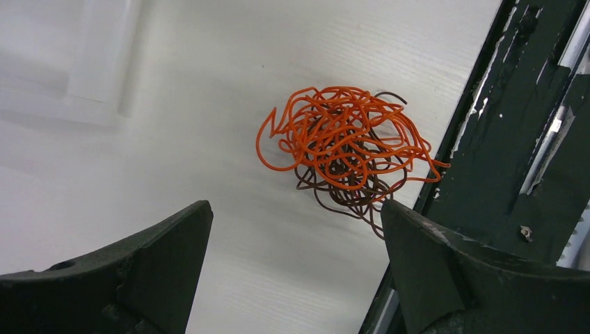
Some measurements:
Query: Depth reading at the surface at (257, 207) in inches?
Result: 9.5
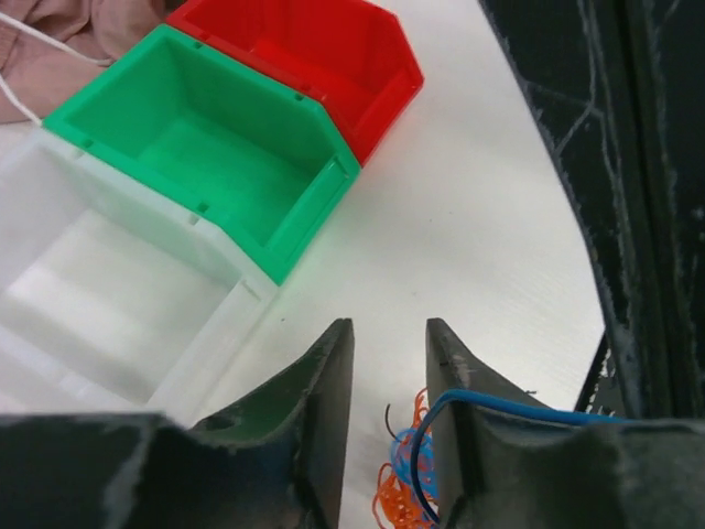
Query: Depth reading at the surface at (74, 22) in inches?
Result: 17.6
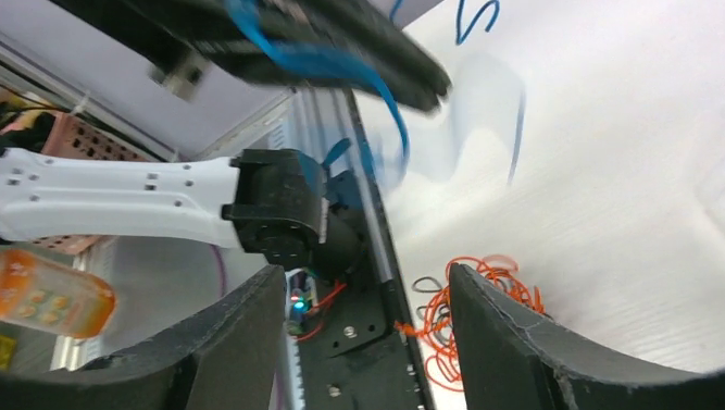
Query: Depth reading at the surface at (444, 23) in inches?
Result: 22.1
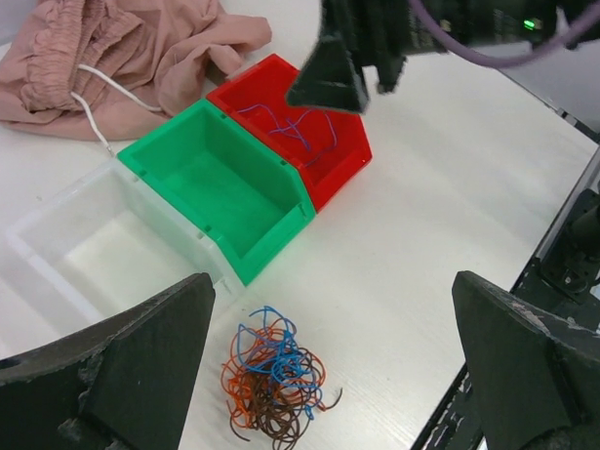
Query: Depth reading at the surface at (242, 150) in inches?
Result: 19.2
